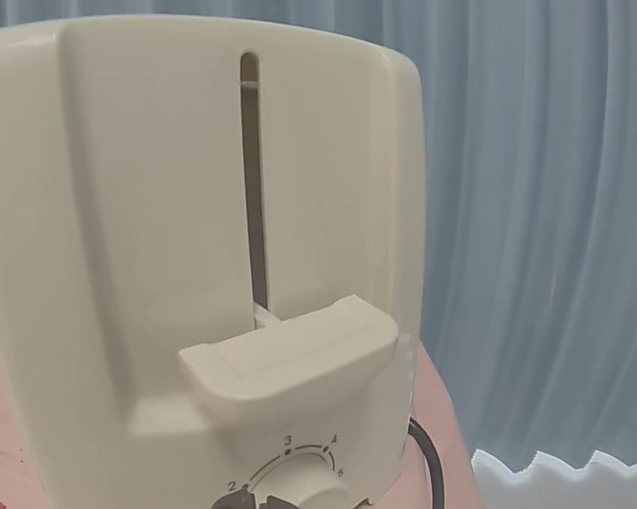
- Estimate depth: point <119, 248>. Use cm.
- about 7.0 cm
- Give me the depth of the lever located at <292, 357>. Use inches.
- about 3.5 in
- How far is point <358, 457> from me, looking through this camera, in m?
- about 0.125 m
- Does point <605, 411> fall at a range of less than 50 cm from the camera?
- no
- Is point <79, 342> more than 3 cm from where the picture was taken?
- yes
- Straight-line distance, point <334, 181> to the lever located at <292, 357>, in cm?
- about 4.7 cm
